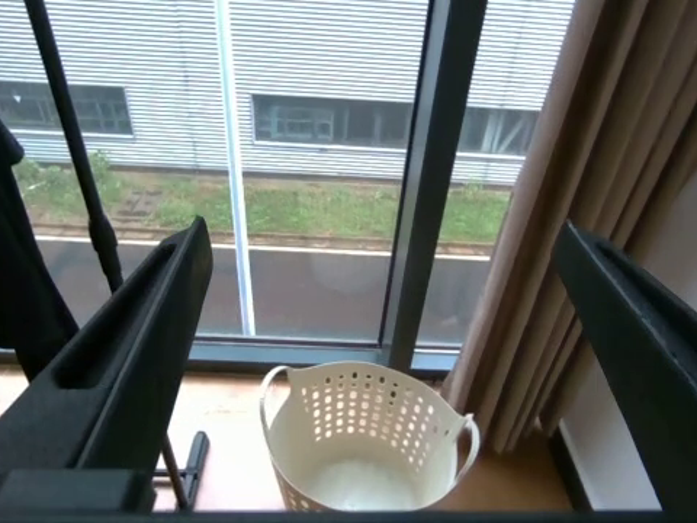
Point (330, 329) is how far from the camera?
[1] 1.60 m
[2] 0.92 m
1

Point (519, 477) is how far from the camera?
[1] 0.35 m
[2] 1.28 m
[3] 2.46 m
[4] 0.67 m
2

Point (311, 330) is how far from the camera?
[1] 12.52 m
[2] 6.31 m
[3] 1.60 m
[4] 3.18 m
3

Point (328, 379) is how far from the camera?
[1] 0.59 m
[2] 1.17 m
2

